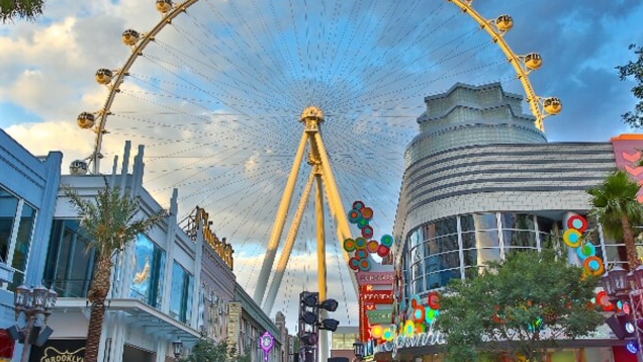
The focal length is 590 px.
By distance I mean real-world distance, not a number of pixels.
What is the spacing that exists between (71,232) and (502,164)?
25.1 m

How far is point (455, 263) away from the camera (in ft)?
117

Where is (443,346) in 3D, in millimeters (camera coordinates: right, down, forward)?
(6257, 8490, 30135)

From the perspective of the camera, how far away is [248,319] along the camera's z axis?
63724 millimetres

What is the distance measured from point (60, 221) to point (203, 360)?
12.5 metres

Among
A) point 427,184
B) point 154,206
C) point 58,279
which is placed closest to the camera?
point 58,279

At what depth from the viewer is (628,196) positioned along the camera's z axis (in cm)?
2441

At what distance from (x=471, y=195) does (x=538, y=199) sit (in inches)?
154

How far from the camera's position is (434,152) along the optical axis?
40230 millimetres

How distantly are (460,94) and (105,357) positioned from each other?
30.2 meters

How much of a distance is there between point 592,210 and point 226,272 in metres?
34.2

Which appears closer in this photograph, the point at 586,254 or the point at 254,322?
the point at 586,254

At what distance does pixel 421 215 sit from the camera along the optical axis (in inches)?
1530

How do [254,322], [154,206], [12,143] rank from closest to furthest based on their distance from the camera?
[12,143]
[154,206]
[254,322]

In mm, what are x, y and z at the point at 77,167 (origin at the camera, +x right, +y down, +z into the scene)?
(-14164, -782, 34491)

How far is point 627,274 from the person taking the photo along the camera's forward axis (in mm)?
17824

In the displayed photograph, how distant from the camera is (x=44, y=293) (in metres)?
16.5

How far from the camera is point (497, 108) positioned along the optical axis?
1668 inches

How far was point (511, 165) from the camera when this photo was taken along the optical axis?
121ft

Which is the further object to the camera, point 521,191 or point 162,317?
point 521,191

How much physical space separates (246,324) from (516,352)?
42.4 meters

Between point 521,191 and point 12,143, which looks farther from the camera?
point 521,191

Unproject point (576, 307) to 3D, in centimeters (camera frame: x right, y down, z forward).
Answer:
(1075, 534, 2472)
